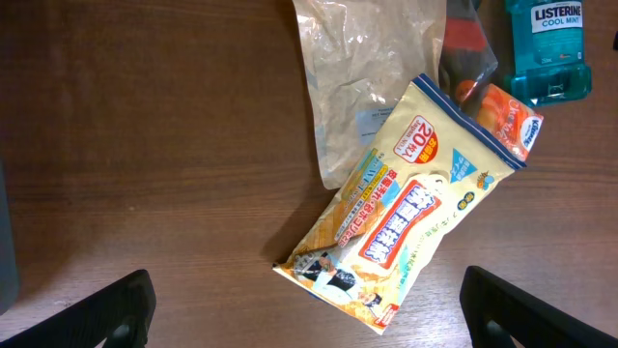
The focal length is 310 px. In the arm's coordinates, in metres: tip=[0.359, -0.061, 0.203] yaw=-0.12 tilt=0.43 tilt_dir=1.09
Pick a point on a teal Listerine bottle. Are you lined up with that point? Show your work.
Teal Listerine bottle: at (552, 78)
Going straight down, the gripper lands at: (272, 197)
Gap right in the picture ≈ 0.276 m
Gap up in the picture ≈ 0.122 m
Picture right, in the arm's axes = (cos(yaw), sin(yaw)) = (cos(-0.12), sin(-0.12)) = (0.993, -0.120)
Picture up, in the arm's axes = (-sin(yaw), cos(yaw)) = (0.120, 0.993)
Move = gap right * picture right + gap up * picture up = 0.276 * (0.993, -0.120) + 0.122 * (0.120, 0.993) = (0.289, 0.088) m
Target = tip + move = (0.359, -0.061) + (0.289, 0.088) = (0.648, 0.027) m
Length of the move = sqrt(0.289^2 + 0.088^2) = 0.302 m
Lined up (within 0.02 m)? 0.302 >= 0.02, so no
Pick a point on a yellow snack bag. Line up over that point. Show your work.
Yellow snack bag: at (435, 164)
Going straight down, the gripper lands at: (272, 197)
Gap right in the picture ≈ 0.139 m
Gap up in the picture ≈ 0.035 m
Picture right, in the arm's axes = (cos(yaw), sin(yaw)) = (cos(-0.12), sin(-0.12)) = (0.993, -0.120)
Picture up, in the arm's axes = (-sin(yaw), cos(yaw)) = (0.120, 0.993)
Move = gap right * picture right + gap up * picture up = 0.139 * (0.993, -0.120) + 0.035 * (0.120, 0.993) = (0.142, 0.018) m
Target = tip + move = (0.359, -0.061) + (0.142, 0.018) = (0.501, -0.043) m
Length of the move = sqrt(0.142^2 + 0.018^2) = 0.143 m
Lined up before moving (within 0.02 m)? 0.143 >= 0.02, so no
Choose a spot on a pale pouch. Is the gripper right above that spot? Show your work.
Pale pouch: at (370, 39)
Going straight down, the gripper lands at: (272, 197)
Gap right in the picture ≈ 0.086 m
Gap up in the picture ≈ 0.148 m
Picture right, in the arm's axes = (cos(yaw), sin(yaw)) = (cos(-0.12), sin(-0.12)) = (0.993, -0.120)
Picture up, in the arm's axes = (-sin(yaw), cos(yaw)) = (0.120, 0.993)
Move = gap right * picture right + gap up * picture up = 0.086 * (0.993, -0.120) + 0.148 * (0.120, 0.993) = (0.103, 0.137) m
Target = tip + move = (0.359, -0.061) + (0.103, 0.137) = (0.462, 0.076) m
Length of the move = sqrt(0.103^2 + 0.137^2) = 0.171 m
Lined up (within 0.02 m)? 0.171 >= 0.02, so no
